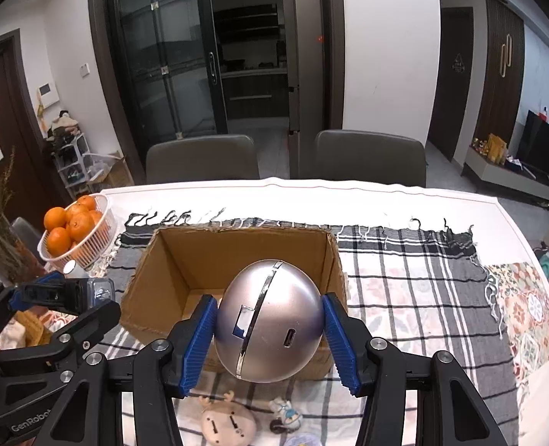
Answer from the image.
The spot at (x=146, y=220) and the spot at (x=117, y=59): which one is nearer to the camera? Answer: Closer: the spot at (x=146, y=220)
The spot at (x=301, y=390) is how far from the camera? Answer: It's about 26 cm away.
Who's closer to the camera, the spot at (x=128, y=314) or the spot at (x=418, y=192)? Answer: Looks like the spot at (x=128, y=314).
